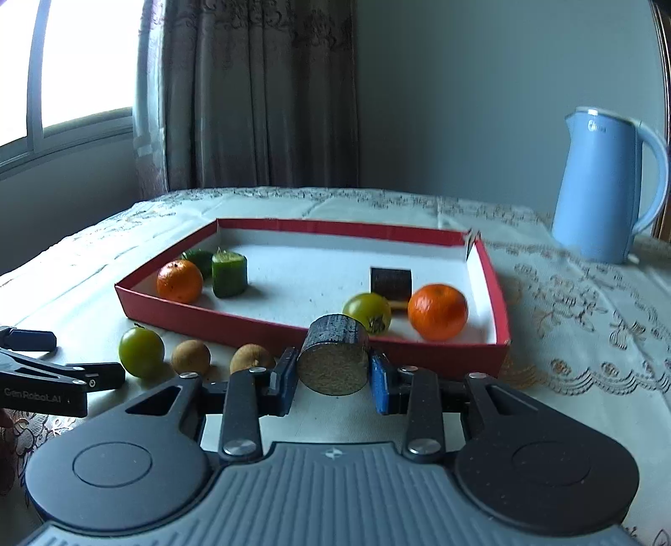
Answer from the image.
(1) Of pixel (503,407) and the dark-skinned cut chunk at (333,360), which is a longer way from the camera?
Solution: the dark-skinned cut chunk at (333,360)
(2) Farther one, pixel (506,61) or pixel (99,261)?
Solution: pixel (506,61)
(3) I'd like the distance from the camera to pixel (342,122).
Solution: ~126.4 centimeters
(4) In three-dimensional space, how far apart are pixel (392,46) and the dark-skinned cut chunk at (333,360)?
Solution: ~137.2 centimeters
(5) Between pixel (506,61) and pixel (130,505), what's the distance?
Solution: ~128.3 centimeters
